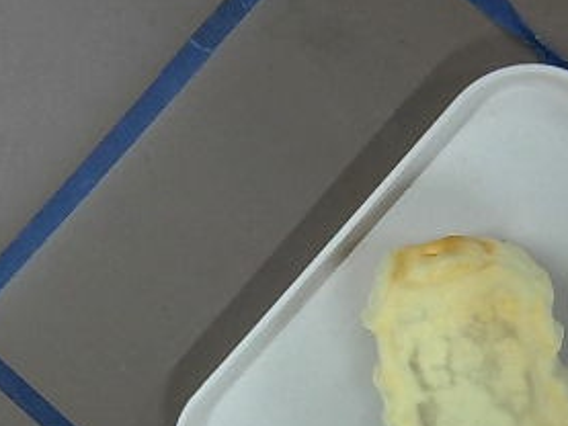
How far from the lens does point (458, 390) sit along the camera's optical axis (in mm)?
332

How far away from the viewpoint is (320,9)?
364 mm

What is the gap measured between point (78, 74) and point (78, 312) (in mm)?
95

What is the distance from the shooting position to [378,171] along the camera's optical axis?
0.370 m

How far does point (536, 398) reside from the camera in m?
0.330

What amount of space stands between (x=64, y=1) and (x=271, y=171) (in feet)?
0.339

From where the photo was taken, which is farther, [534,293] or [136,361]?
[136,361]

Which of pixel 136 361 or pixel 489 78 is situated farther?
pixel 136 361

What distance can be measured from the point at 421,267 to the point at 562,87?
0.086 metres

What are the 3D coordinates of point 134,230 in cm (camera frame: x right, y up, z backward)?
(-6.0, -0.7, -37.8)

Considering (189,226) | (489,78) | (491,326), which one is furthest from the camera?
(189,226)

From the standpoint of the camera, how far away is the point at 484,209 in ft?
1.204

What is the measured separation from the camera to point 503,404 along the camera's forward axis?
0.330 m

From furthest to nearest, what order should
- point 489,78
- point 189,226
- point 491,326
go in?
point 189,226 → point 489,78 → point 491,326

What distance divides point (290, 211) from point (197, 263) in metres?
0.042

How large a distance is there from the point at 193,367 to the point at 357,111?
0.121 metres

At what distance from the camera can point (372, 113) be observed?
0.368 metres

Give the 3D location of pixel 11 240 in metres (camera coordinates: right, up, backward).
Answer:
(-0.110, -0.011, -0.381)

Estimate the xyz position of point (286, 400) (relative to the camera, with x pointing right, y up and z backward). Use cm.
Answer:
(0.1, -7.5, -38.0)

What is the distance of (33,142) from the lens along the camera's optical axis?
37.6 centimetres

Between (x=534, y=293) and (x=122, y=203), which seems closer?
(x=534, y=293)

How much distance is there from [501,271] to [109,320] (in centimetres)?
15.6

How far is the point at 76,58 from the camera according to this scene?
1.217 feet
